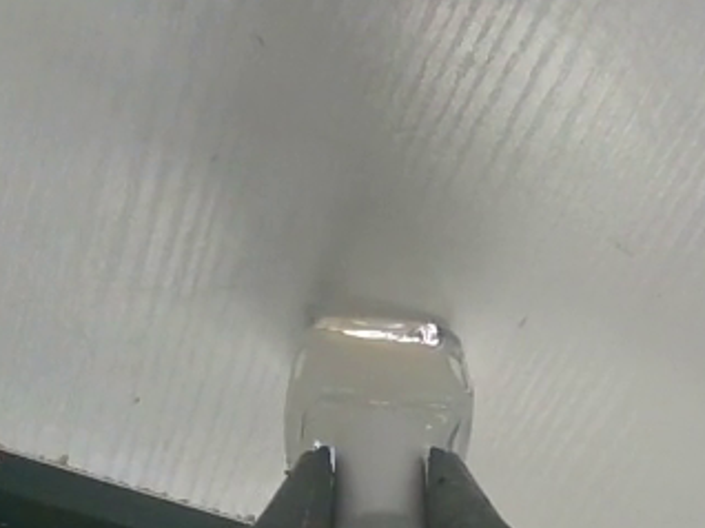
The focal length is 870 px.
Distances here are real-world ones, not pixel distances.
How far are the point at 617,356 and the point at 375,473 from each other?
0.079 meters

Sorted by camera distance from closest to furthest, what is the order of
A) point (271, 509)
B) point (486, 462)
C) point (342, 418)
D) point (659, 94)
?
point (271, 509) → point (342, 418) → point (659, 94) → point (486, 462)

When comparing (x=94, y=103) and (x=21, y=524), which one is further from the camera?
(x=21, y=524)

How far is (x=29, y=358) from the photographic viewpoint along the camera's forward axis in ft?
0.605

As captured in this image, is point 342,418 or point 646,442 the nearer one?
point 342,418

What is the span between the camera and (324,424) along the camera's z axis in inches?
5.92

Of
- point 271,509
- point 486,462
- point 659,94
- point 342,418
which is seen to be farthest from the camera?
point 486,462

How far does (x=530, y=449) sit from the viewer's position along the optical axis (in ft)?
0.651

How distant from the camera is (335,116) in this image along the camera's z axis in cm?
17.0

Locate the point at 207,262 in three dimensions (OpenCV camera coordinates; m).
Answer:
(-0.029, 0.000, 0.179)

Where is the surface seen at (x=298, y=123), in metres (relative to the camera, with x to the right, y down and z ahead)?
(-0.010, -0.026, 0.171)

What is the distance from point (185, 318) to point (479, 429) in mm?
71

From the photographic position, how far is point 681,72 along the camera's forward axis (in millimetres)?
170

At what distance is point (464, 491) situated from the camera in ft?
0.386

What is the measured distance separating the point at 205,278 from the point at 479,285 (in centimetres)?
5.7

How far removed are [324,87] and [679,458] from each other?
0.120 m

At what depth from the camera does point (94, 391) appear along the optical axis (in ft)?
0.616

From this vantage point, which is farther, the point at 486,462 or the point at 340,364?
the point at 486,462

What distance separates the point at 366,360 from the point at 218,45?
0.210ft

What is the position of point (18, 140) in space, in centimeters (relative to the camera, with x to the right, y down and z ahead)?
(-6.3, -2.3, 16.9)

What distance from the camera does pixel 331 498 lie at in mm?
120

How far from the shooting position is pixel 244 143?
0.563 ft

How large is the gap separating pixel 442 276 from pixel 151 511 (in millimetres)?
89
